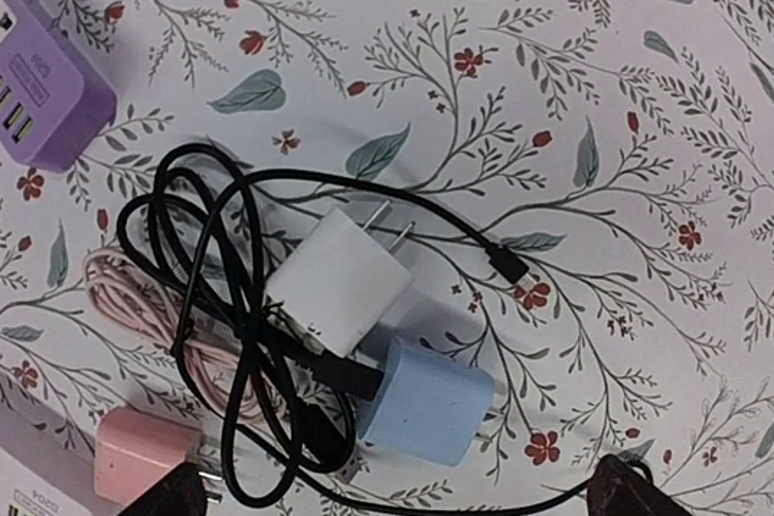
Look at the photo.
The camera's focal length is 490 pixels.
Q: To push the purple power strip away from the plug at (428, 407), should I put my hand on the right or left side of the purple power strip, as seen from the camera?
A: right
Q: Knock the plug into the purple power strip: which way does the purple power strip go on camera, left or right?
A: left
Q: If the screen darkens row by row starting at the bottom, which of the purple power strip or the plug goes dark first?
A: the plug
